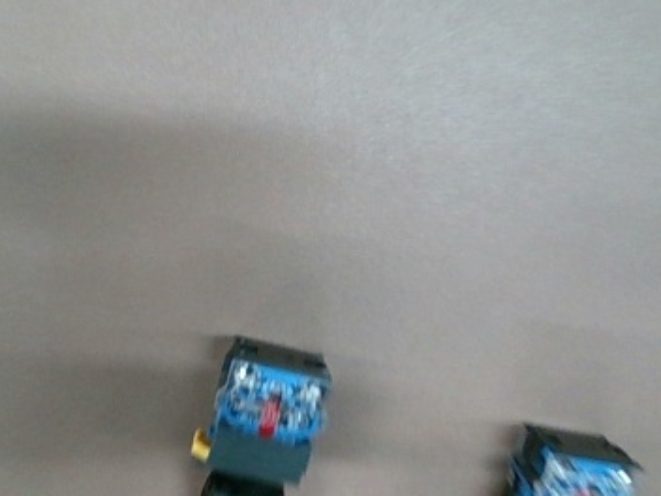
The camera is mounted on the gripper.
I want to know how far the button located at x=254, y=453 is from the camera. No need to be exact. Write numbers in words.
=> two hundred twenty millimetres
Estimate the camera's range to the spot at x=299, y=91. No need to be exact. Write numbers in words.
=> two hundred thirty millimetres
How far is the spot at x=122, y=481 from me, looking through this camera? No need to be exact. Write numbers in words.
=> two hundred forty-nine millimetres
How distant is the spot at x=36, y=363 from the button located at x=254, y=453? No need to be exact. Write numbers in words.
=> eighty-two millimetres
